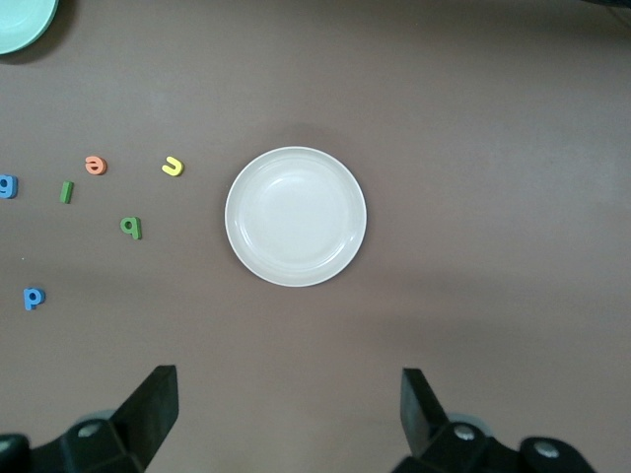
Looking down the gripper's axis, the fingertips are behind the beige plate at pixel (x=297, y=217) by 39.9 cm.
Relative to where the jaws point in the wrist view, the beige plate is 4.4 cm up.
